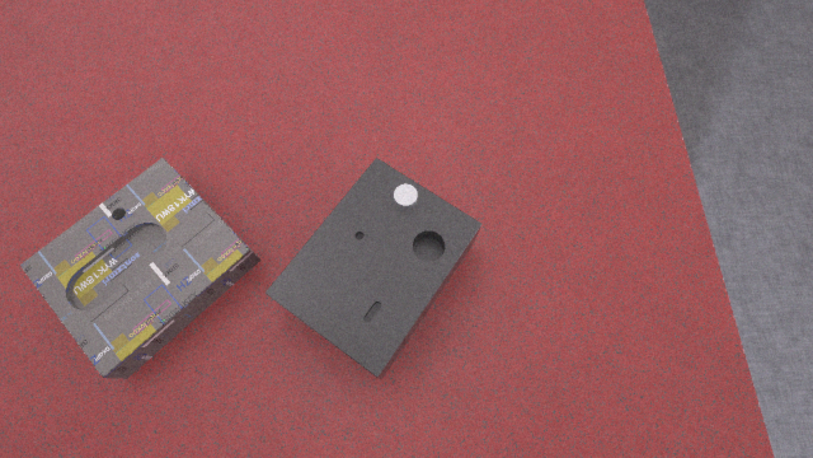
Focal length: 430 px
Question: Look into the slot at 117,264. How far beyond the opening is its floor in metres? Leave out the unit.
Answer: 0.006

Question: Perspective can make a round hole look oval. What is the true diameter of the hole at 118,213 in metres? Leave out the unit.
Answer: 0.010

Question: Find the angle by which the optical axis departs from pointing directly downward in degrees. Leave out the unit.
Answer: 21

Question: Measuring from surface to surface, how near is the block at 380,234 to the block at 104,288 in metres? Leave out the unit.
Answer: 0.037

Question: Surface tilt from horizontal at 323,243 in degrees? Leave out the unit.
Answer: 0

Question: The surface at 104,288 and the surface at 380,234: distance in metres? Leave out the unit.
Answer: 0.195

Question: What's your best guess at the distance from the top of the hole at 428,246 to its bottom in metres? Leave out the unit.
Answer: 0.014

